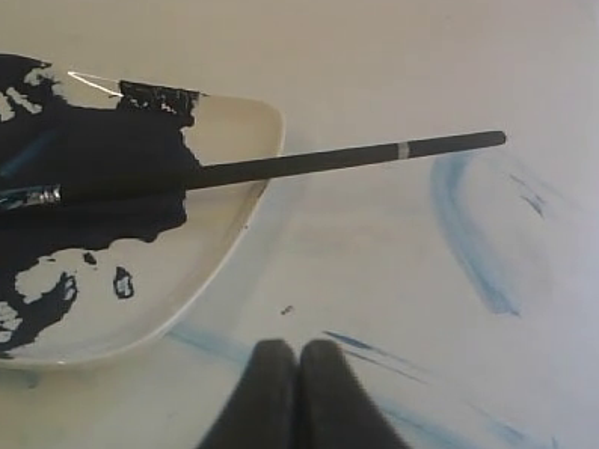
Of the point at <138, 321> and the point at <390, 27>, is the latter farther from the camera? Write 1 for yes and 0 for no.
1
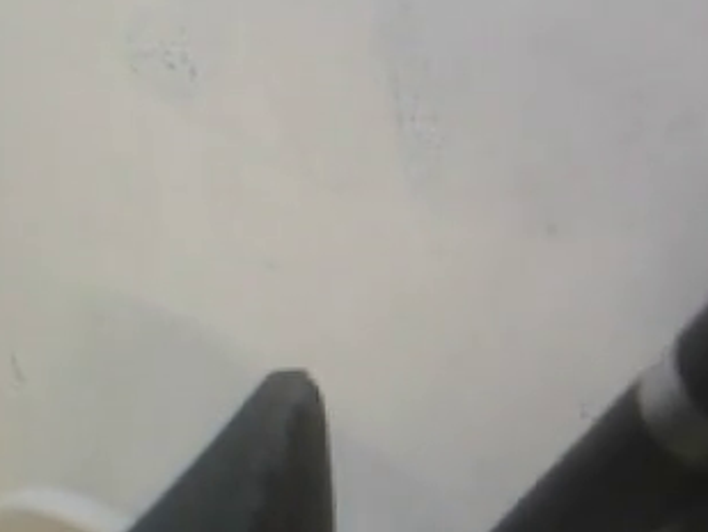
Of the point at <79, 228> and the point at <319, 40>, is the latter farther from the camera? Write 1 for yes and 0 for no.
0
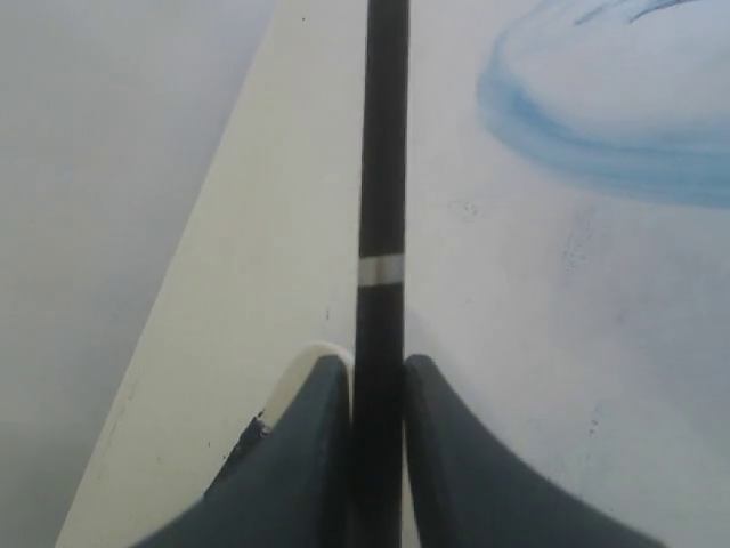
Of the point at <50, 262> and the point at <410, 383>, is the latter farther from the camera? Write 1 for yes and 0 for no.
0
